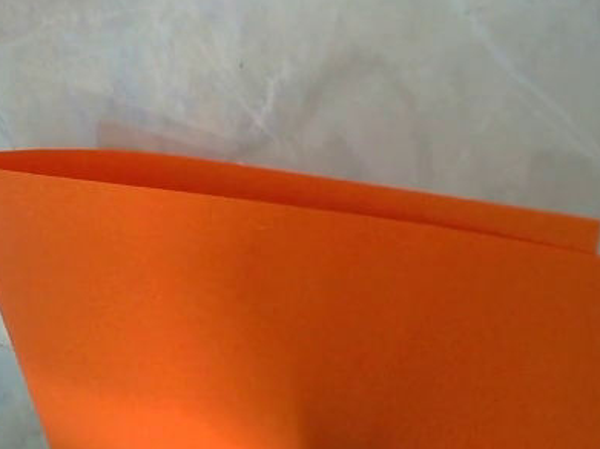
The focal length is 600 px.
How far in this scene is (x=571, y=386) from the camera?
6.3 cm

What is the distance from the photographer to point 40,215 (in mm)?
97

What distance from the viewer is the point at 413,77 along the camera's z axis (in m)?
0.07

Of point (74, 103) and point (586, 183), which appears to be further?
point (74, 103)

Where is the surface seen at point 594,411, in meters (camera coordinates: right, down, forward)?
(0.032, 0.020, 0.063)

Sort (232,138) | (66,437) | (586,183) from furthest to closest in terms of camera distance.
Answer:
1. (66,437)
2. (232,138)
3. (586,183)

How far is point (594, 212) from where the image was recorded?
0.06 m

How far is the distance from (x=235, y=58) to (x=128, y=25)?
0.060 feet

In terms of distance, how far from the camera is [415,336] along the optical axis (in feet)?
0.23

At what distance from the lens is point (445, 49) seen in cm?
6.3

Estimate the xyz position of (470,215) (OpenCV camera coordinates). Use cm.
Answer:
(1.8, -0.1, 6.5)

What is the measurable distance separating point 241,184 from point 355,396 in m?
0.03

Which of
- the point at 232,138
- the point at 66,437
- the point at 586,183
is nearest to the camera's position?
the point at 586,183

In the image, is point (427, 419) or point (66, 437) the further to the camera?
point (66, 437)

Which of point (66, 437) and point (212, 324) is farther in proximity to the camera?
point (66, 437)

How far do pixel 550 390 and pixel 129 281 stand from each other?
62mm

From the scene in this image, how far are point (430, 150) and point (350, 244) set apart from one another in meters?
0.01

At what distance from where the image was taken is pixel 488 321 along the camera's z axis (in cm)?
6.4

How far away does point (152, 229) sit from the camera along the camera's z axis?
8.6cm

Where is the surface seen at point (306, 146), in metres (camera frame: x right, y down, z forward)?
(0.001, -0.009, 0.075)

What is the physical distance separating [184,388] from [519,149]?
6.3 cm

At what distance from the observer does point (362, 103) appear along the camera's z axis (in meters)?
0.07
